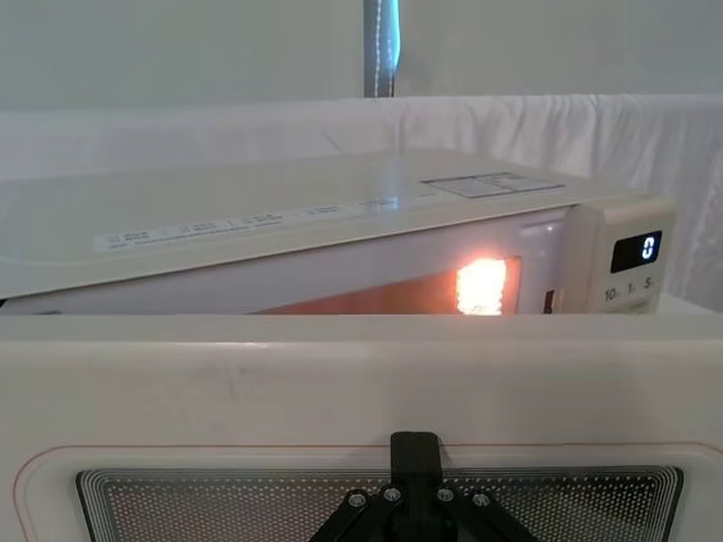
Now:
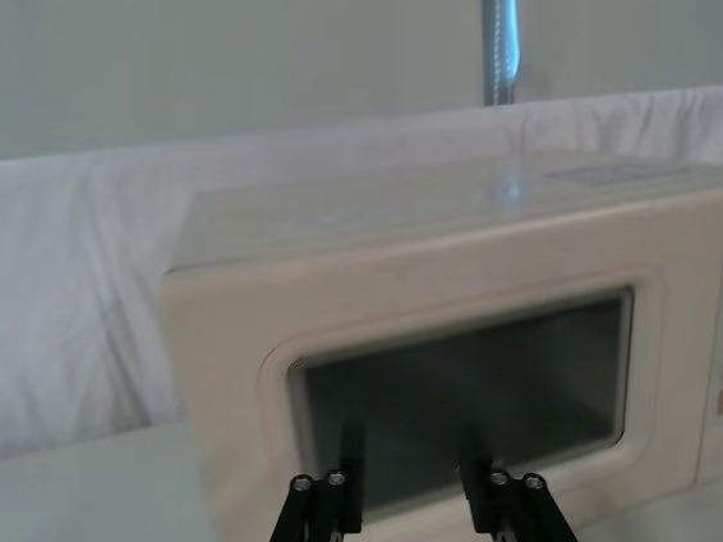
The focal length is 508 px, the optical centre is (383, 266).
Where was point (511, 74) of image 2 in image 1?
[392, 64]
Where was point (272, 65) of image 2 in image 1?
[121, 29]
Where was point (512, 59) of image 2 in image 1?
[394, 49]
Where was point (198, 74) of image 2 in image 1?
[21, 29]
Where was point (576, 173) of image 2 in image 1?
[453, 181]
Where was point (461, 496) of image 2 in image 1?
out of view
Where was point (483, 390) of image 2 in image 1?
hidden
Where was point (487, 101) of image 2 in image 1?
[366, 90]
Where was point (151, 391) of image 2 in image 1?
out of view
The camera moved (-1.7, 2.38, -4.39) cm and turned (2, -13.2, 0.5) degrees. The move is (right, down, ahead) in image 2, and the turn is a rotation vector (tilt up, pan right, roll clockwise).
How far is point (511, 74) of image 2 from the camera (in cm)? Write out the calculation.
Same point in image 1: (392, 64)
Lens distortion: small
Without the rotation = (392, 64) rotated by (-2, 13.2, -0.5) degrees = (509, 78)
Parallax in y = 78 - 74 = 4 px, too small to triangulate
Estimated depth ≈ 89.2 cm
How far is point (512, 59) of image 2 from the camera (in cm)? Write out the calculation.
Same point in image 1: (394, 49)
Lens distortion: small
Without the rotation = (394, 49) rotated by (-2, 13.2, -0.5) degrees = (511, 63)
Parallax in y = 63 - 59 = 4 px, too small to triangulate
Estimated depth ≈ 88.8 cm
